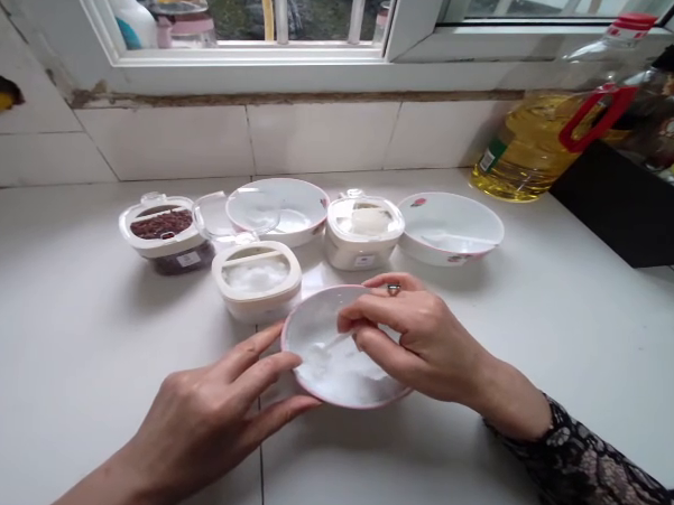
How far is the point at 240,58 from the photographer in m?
0.382

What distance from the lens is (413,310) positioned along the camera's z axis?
0.245m

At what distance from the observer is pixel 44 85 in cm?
33.3

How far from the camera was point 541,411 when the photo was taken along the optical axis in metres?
0.256

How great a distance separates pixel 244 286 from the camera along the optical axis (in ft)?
1.013

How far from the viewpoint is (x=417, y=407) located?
12.66 inches

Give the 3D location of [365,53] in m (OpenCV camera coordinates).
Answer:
(0.038, -0.337, 0.407)

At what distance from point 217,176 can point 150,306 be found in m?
0.261

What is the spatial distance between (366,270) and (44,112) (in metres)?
0.444

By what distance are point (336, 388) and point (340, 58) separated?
46.8cm

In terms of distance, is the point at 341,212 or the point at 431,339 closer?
the point at 431,339

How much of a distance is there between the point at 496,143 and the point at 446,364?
0.404 metres

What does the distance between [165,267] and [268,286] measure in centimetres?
13.4

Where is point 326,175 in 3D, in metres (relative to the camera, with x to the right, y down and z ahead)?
(-0.017, -0.156, 0.519)

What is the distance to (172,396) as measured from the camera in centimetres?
24.3

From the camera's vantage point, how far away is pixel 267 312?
12.96 inches

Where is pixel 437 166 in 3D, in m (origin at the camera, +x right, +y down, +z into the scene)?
(0.164, -0.185, 0.561)

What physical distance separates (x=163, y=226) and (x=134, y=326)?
0.138m

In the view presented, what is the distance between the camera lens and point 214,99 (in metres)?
0.389
